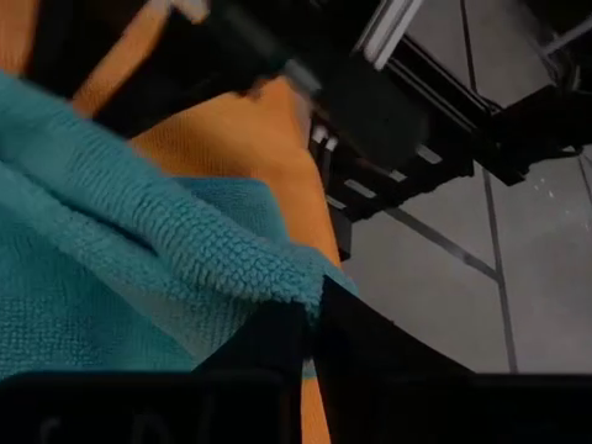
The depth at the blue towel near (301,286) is 9.2 centimeters.
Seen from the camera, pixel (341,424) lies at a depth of 7.6 centimeters.
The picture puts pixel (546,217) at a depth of 269.1 centimeters.
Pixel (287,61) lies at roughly 12.5 centimeters from the camera.
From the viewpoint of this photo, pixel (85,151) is 10.8 centimeters away.
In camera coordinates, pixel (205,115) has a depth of 22.0 centimeters.
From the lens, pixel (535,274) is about 231.5 centimeters away.
